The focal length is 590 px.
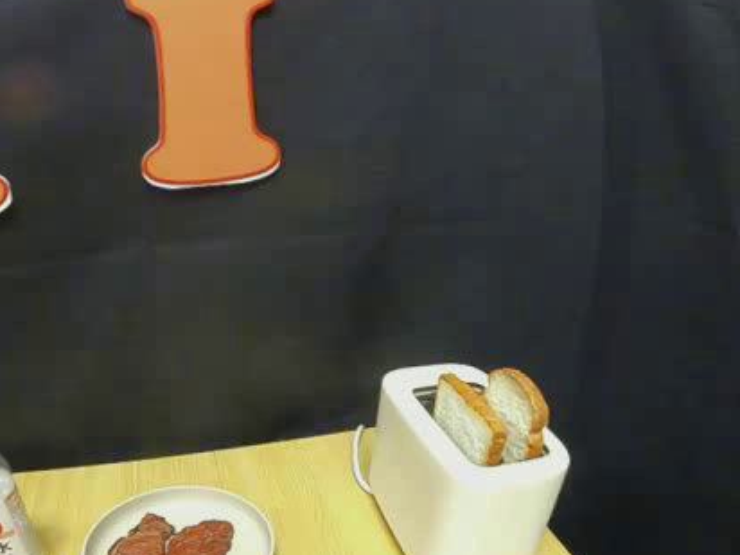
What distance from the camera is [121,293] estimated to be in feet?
2.104

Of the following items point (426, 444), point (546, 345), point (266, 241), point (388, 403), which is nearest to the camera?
point (426, 444)

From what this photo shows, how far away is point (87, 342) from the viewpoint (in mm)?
642

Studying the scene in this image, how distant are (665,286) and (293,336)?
1.738 ft

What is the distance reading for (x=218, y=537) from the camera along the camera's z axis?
0.522 meters

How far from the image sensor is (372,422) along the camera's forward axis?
2.658 feet

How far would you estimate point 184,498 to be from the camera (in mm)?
576

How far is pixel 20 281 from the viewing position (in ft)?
1.950

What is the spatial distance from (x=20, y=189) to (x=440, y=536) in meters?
0.604

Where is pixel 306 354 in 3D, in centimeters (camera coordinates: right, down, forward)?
(-8.2, 11.4, 74.5)

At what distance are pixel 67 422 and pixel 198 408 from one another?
18.1cm

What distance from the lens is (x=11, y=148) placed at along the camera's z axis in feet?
1.807

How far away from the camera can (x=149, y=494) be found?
0.564 m

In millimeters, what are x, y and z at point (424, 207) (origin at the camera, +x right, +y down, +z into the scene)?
(73, -103, 742)

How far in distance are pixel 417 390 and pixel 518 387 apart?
11.8 centimetres

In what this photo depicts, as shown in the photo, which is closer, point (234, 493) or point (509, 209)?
point (234, 493)

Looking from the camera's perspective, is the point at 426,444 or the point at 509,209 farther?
the point at 509,209

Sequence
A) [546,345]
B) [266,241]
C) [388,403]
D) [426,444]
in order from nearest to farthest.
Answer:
1. [426,444]
2. [388,403]
3. [266,241]
4. [546,345]

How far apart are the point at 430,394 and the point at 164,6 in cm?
56.6

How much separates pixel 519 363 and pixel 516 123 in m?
0.400

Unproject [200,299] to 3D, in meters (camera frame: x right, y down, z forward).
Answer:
(-0.204, 0.027, 0.677)

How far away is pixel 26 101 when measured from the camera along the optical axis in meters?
0.543

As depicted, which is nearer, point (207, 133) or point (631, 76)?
point (207, 133)
